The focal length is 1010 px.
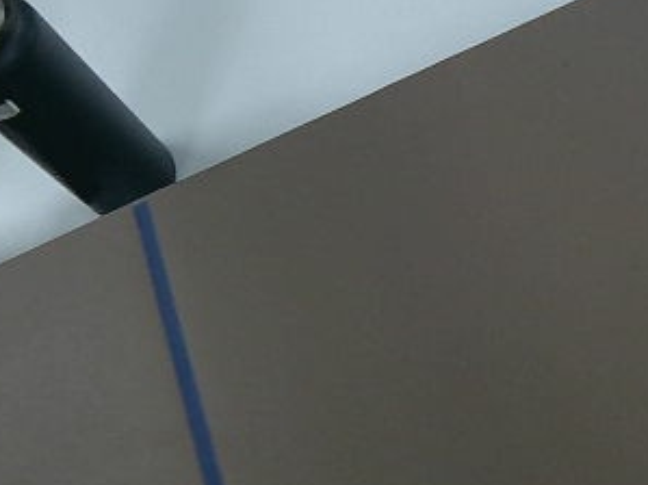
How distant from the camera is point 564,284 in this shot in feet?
1.679

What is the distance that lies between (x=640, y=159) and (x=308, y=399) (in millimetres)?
219

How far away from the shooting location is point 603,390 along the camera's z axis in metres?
0.481

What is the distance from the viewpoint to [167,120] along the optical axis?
0.780 metres

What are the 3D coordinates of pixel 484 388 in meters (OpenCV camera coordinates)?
(0.081, 0.074, 0.502)

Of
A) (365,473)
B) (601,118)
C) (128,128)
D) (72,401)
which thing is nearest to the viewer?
(365,473)

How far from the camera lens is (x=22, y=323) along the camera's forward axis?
2.026ft

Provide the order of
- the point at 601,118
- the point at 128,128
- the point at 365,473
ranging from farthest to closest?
the point at 128,128
the point at 601,118
the point at 365,473

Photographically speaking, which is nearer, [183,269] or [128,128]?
[183,269]

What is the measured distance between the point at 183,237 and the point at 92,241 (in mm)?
60

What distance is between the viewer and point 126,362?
0.582 metres

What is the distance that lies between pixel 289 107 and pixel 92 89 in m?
0.145

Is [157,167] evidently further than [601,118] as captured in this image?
Yes

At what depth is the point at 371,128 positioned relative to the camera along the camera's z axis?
0.595 meters

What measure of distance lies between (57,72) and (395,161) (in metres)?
0.217

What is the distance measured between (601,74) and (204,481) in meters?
0.310

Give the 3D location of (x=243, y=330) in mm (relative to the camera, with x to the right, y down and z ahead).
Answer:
(-44, 49, 565)

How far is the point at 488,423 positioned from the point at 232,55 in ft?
1.325

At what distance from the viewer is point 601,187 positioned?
0.528 meters

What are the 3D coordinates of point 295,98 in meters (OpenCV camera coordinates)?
(-0.020, -0.106, 0.750)

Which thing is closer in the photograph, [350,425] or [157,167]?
[350,425]

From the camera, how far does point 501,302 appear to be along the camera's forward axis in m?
0.519

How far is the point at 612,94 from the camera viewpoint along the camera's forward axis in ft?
1.806
